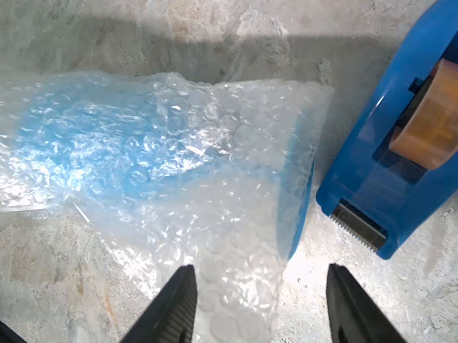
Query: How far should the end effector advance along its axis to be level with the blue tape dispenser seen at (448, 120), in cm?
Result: That'd be 2.9 centimetres.
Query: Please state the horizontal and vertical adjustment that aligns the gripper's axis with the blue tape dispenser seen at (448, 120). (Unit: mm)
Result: It's 74 millimetres right and 49 millimetres up in the gripper's frame.
